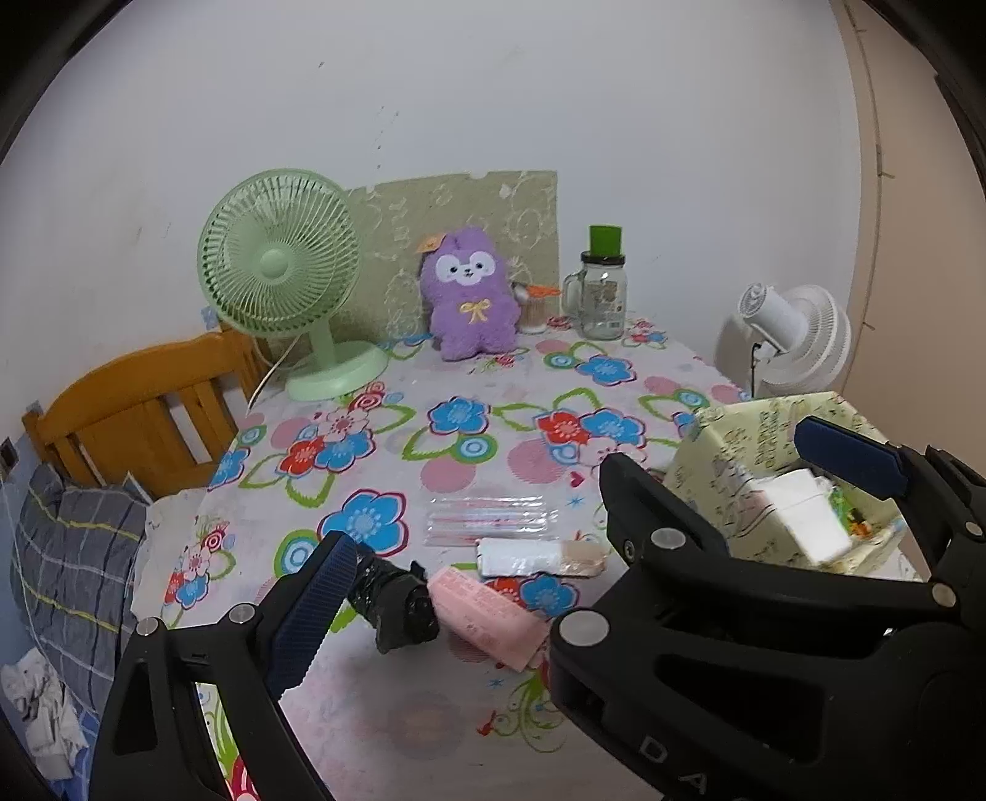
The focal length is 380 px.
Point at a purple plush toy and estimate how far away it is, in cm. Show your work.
Position in the image: (463, 279)
Endpoints: (429, 303), (508, 285)
Apparent size = sqrt((508 - 429)^2 + (303 - 285)^2) = 81 px
Actual size ≈ 12.4 cm
Distance from the camera = focal length * actual size / apparent size = 380 * 12.4 / 81 = 58.2 cm
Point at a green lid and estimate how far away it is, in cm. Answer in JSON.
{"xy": [604, 237], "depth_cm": 50.5}
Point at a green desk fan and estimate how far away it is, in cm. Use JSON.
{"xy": [278, 248], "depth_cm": 33.4}
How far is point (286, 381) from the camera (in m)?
0.532
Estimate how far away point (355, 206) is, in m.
0.515
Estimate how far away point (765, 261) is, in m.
0.708
